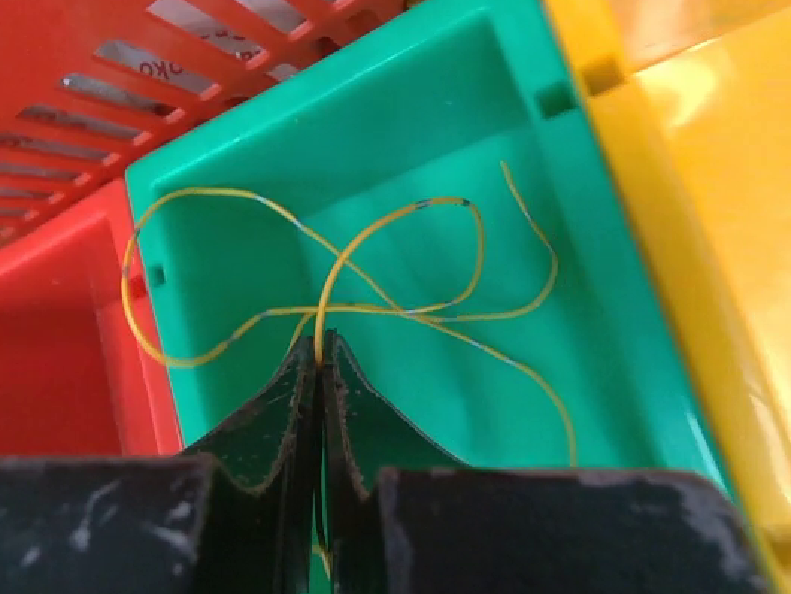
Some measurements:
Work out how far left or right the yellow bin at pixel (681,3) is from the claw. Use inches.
3.5 in right
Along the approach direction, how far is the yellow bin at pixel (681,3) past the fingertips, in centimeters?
6.2 cm
